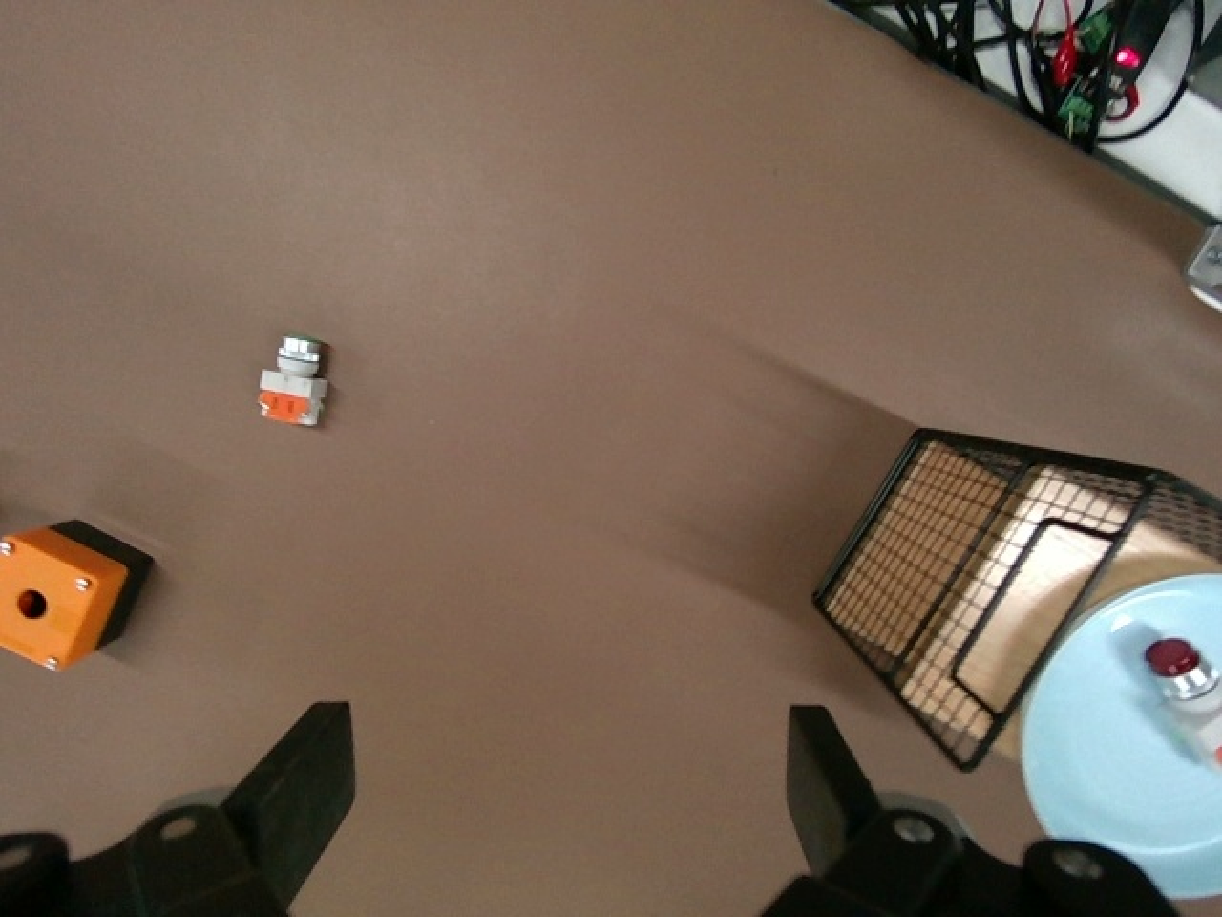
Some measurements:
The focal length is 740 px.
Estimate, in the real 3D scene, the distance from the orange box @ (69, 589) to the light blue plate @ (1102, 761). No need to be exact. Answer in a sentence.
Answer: My estimate is 26 inches.
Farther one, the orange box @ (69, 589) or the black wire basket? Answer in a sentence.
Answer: It would be the orange box.
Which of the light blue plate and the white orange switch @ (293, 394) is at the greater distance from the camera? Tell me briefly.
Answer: The white orange switch, I'd say.
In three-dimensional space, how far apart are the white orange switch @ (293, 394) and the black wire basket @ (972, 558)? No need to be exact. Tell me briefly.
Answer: Somewhere around 18 inches.
